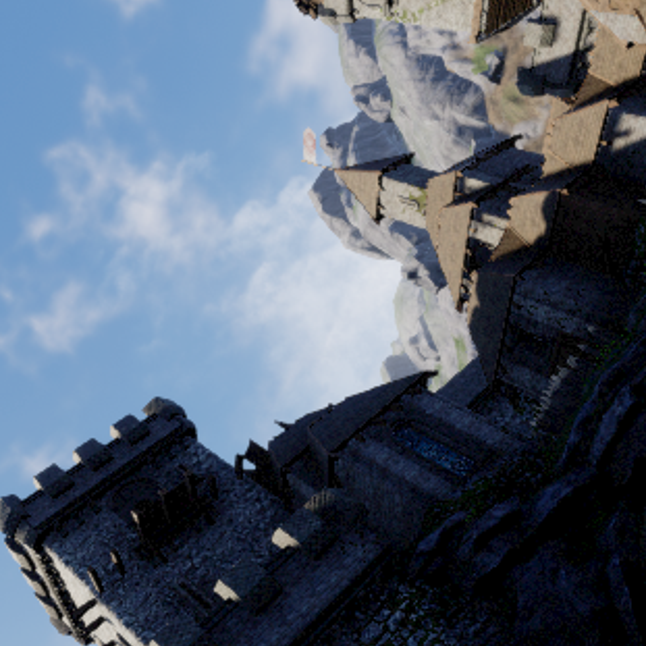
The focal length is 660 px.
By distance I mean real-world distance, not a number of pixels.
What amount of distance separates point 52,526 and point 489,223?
95.1 feet

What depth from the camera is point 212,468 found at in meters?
34.8

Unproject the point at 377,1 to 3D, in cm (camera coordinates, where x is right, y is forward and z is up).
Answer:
(448, 6544, 2808)

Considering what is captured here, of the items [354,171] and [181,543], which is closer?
[181,543]

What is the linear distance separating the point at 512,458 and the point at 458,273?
693 inches

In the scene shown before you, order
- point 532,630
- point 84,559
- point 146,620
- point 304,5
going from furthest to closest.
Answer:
point 304,5, point 84,559, point 146,620, point 532,630

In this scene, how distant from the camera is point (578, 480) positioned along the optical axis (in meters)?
23.1

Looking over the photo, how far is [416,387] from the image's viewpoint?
1232 inches

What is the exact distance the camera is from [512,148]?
154 feet

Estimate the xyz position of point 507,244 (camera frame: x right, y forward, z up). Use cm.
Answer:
(958, 3688, 379)

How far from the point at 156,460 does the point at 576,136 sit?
1060 inches

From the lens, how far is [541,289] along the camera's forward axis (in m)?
32.3

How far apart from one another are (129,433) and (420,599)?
65.6 ft

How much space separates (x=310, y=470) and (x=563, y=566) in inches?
498

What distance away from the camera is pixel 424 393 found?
30.6 m

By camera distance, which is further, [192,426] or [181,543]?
[192,426]

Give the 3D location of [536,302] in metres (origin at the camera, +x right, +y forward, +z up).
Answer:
(9.89, 32.47, 0.67)

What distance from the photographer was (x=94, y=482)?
110 ft

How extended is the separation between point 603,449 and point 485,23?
152 ft

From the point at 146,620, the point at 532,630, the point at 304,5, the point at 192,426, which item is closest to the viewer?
the point at 532,630

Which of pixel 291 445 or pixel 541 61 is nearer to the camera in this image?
pixel 291 445

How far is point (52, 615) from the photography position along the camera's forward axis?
118ft

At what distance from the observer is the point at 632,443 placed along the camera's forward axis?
22.6 metres
